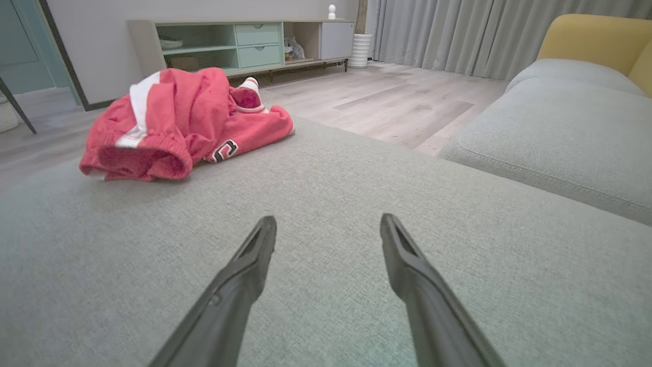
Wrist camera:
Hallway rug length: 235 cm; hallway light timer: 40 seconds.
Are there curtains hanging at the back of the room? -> Yes, grey curtains hang at the back of the room.
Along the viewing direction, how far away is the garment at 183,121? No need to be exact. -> Roughly 310 millimetres.
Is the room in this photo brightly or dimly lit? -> Brightly lit
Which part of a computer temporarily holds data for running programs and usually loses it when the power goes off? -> RAM
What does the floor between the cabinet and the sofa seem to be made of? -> It seems to be made of wood or wood-look planks.
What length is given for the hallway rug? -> 235 cm
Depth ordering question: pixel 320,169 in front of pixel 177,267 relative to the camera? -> no
